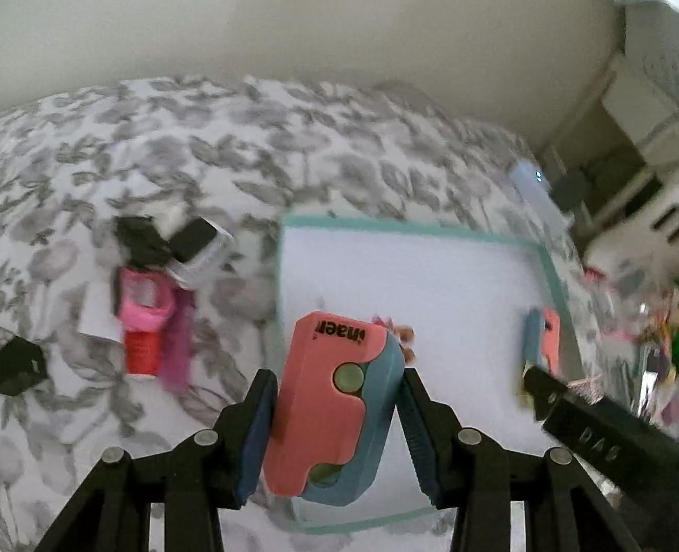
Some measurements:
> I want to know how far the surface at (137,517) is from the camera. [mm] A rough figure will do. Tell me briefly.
I'd estimate 49mm.
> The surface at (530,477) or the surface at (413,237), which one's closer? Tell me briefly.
The surface at (530,477), by the look of it.
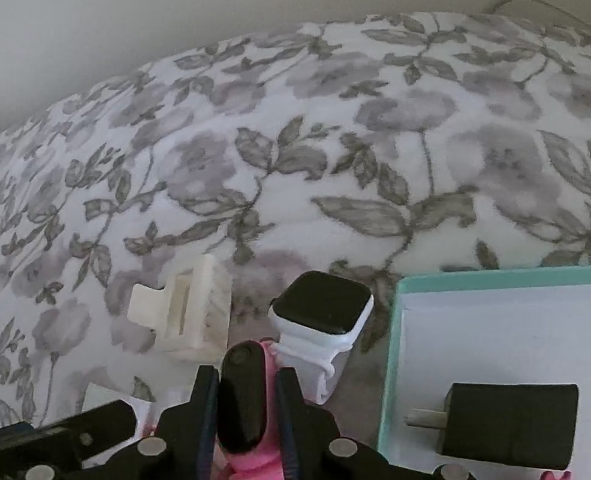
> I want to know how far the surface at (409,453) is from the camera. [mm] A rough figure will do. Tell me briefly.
I'd estimate 135mm.
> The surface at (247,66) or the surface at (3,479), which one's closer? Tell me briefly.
The surface at (3,479), by the look of it.
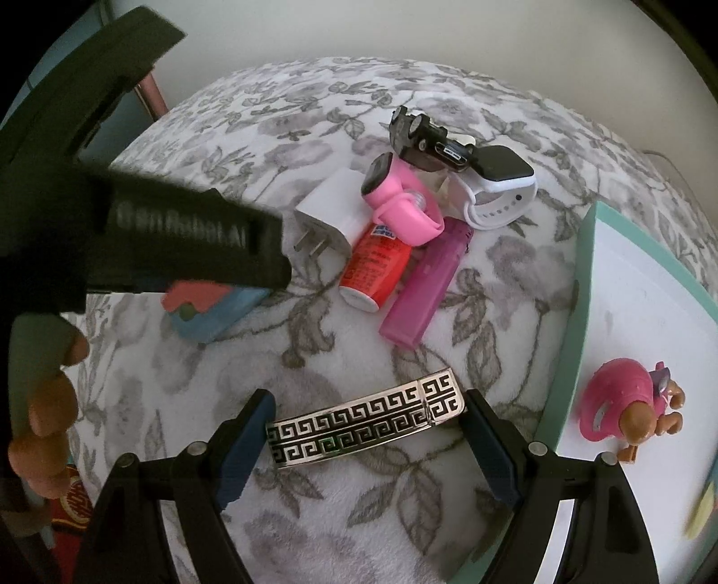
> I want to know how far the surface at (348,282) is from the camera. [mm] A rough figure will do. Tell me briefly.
I'd estimate 129mm.
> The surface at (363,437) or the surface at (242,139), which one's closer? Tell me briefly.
The surface at (363,437), by the look of it.
